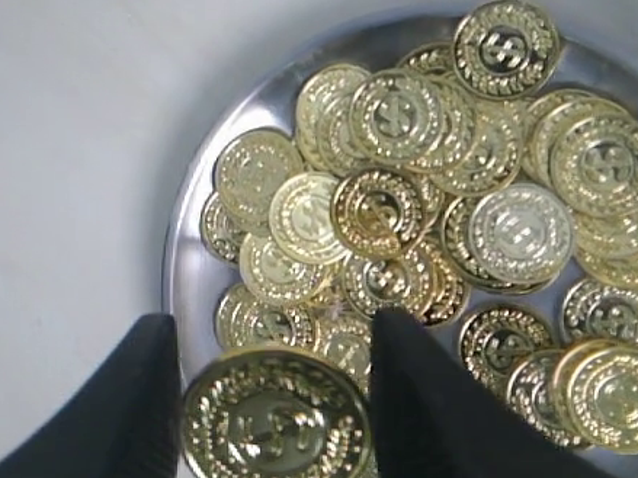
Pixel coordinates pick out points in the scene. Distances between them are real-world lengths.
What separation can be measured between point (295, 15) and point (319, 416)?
19.8 centimetres

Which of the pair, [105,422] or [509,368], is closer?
[105,422]

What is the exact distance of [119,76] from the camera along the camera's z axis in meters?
0.292

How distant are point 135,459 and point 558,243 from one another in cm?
19.6

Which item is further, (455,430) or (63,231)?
(63,231)

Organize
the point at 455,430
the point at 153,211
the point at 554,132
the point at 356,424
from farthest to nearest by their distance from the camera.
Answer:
the point at 153,211 > the point at 554,132 > the point at 356,424 > the point at 455,430

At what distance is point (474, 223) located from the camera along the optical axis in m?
0.258

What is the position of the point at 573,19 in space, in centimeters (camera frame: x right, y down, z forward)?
(8.9, -7.7, 25.5)

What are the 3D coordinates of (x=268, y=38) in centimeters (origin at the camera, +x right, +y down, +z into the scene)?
(-2.0, -8.0, 27.9)

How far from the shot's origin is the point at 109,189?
29.4 centimetres

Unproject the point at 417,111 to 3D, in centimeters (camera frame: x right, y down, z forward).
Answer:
(3.5, -4.6, 25.7)

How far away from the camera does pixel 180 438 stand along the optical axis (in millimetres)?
117

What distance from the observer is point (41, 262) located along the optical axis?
0.300 metres

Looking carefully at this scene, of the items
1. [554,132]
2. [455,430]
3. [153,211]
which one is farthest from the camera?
[153,211]

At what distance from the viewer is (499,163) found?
0.253 metres

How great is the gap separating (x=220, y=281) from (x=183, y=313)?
1.9 cm

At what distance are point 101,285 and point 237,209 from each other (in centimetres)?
6.9

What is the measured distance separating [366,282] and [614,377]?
8.6 centimetres

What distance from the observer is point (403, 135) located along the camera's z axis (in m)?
0.259

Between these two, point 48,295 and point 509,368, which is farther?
point 48,295

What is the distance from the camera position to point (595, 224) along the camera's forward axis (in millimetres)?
251

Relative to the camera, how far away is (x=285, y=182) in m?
0.273

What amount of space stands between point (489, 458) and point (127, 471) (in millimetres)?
40
